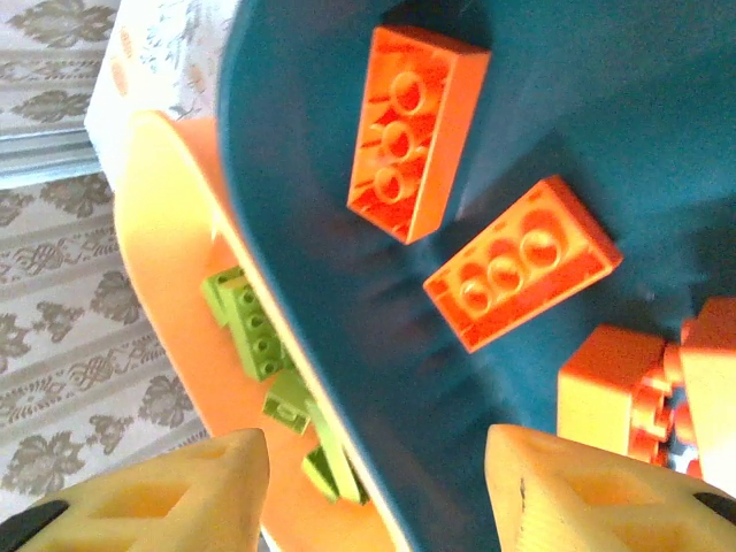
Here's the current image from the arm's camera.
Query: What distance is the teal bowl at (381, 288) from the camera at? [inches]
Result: 6.9 in, roughly.
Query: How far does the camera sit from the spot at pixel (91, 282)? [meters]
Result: 0.531 m or so.
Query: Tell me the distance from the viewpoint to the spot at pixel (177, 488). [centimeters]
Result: Roughly 7.0 cm.
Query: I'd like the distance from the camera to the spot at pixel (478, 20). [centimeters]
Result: Looks like 13.8 cm.
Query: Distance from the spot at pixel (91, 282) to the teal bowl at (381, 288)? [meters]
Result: I'd say 0.490 m.
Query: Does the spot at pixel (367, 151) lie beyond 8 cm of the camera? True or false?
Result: true
